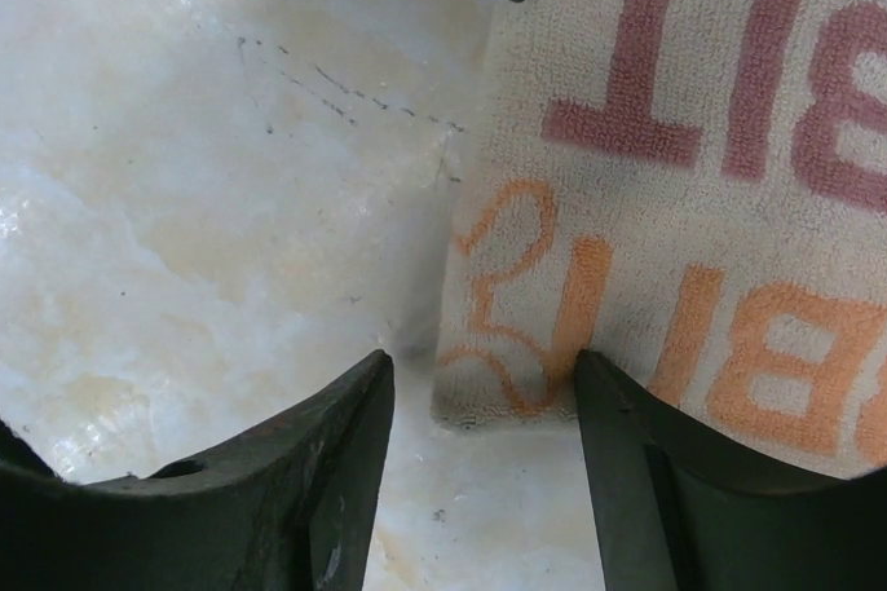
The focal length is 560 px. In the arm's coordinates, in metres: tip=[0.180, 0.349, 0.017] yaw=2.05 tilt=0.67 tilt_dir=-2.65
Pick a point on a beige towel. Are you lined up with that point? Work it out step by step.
Beige towel: pixel (754, 208)
Spot straight below the gripper: (487, 361)
Gap right in the picture ≈ 0.062 m
Gap up in the picture ≈ 0.042 m
Picture right, in the arm's axes = (cos(yaw), sin(yaw)) = (cos(2.05), sin(2.05)) = (-0.461, 0.887)
Picture up, in the arm's axes = (-sin(yaw), cos(yaw)) = (-0.887, -0.461)
Move = gap right · picture right + gap up · picture up = 0.062 · (-0.461, 0.887) + 0.042 · (-0.887, -0.461) = (-0.066, 0.036) m
Target = tip + move = (0.180, 0.349) + (-0.066, 0.036) = (0.114, 0.385) m
Distance to move = √((-0.066)² + 0.036²) = 0.075 m
Lined up (within 0.02 m)? 0.075 ≥ 0.02, so no
